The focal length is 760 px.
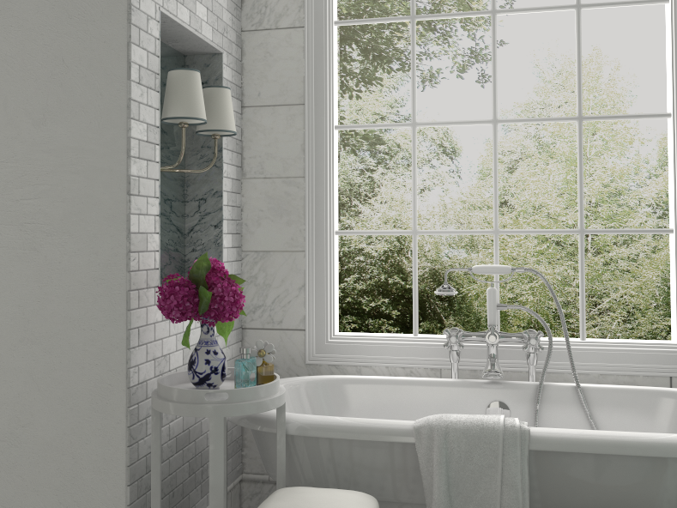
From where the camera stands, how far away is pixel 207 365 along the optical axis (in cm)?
255

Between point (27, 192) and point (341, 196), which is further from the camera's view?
point (341, 196)

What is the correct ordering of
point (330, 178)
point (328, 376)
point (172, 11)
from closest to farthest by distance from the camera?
point (172, 11) < point (328, 376) < point (330, 178)

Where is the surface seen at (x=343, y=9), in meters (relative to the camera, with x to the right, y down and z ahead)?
(0.06, -2.89, 8.83)

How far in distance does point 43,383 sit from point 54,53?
118 centimetres

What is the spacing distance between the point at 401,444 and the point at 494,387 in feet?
2.73

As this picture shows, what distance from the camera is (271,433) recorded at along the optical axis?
278 centimetres

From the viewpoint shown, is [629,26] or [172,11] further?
[629,26]

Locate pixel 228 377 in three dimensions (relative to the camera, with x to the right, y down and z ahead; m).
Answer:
(-0.40, 0.45, 2.79)

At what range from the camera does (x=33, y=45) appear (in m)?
2.68

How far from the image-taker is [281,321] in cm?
378

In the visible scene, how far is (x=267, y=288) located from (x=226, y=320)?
1.19 metres

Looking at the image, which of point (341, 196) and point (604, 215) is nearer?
point (604, 215)

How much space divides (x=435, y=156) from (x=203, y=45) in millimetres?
5576

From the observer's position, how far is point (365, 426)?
8.51ft

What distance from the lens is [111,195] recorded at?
264cm

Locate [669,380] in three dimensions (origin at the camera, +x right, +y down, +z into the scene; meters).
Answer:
(1.46, 0.56, 3.43)

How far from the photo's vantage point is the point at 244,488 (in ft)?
12.6

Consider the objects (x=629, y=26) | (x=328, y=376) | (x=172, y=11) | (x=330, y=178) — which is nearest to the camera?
(x=172, y=11)

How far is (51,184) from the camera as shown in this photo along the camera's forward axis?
2.68 m

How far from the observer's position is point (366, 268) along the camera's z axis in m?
8.85

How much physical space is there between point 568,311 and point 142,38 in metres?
6.72

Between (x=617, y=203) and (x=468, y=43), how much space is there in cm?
241
